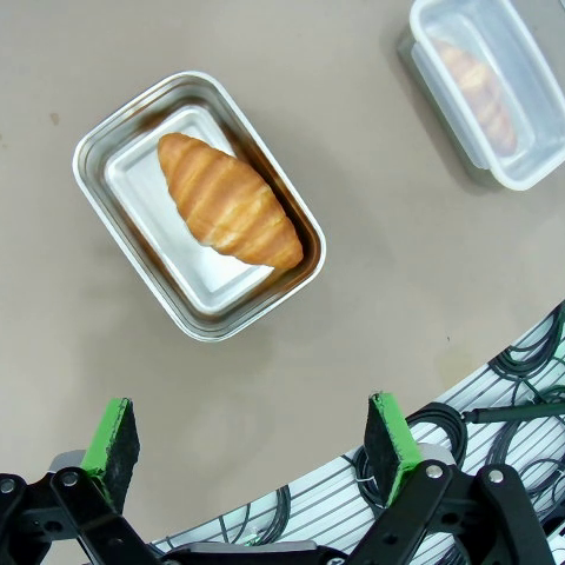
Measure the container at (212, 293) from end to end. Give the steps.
Physical size ≈ 19.2 cm
Opposite edges: (128, 104), (271, 308)
Size in pixels = √((271 - 128)² + (308 - 104)²) = 249 px
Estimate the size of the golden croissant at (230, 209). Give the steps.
Physical size ≈ 12.1 cm
Opposite edges: (184, 134), (263, 263)
Size in pixels = √((263 - 184)² + (263 - 134)²) = 151 px
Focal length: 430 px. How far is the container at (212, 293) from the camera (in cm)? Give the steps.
Distance from the camera = focal length · physical size / size in pixels = 430 · 19.2 / 249 = 33.2 cm
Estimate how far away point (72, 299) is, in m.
0.360
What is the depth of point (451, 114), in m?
0.322
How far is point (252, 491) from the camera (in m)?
0.396
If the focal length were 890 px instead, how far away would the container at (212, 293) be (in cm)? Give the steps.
Distance from the camera = focal length · physical size / size in pixels = 890 · 19.2 / 249 = 68.6 cm
